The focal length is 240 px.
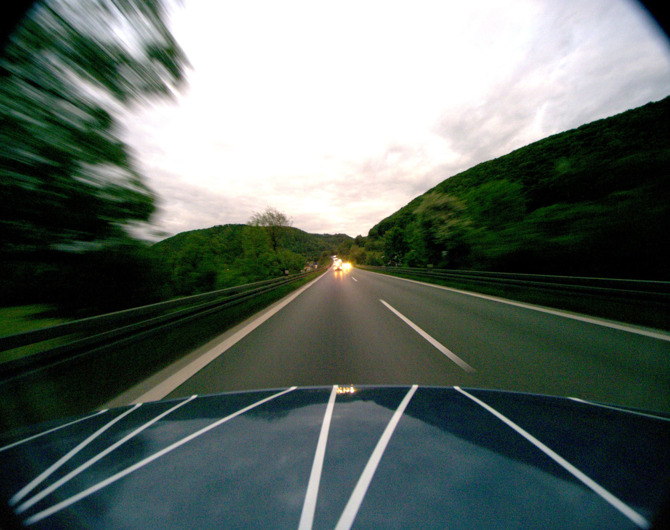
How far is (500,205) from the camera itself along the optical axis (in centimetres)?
2989

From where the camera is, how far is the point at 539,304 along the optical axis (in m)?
7.59

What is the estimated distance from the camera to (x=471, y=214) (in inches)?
1077

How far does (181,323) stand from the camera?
17.3 feet

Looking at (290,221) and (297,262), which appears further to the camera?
(297,262)

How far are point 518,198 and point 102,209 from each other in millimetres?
33090

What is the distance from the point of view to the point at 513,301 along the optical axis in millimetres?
8583

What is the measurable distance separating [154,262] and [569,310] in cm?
1530

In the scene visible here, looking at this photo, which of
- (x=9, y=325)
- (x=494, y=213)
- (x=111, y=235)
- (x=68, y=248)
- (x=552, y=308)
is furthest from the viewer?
(x=9, y=325)

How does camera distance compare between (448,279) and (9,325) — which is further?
(9,325)

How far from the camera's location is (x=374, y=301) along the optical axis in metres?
10.3

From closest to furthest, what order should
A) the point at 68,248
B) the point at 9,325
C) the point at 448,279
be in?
the point at 68,248 < the point at 448,279 < the point at 9,325

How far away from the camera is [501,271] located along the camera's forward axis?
14.2m

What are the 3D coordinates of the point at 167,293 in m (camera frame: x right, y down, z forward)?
(-8.25, 1.27, 11.53)

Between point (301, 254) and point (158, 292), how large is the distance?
56.5 metres

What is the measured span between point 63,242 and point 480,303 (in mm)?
15137

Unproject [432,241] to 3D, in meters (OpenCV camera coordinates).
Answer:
(9.73, -2.65, 23.87)

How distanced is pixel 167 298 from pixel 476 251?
18.3m

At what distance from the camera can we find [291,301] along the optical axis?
37.2 feet

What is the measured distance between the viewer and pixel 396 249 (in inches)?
2144

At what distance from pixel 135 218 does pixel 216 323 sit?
29.9 ft

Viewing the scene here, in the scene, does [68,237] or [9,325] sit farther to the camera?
[9,325]

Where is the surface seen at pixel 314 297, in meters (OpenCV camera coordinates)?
(-1.14, 1.57, 12.42)
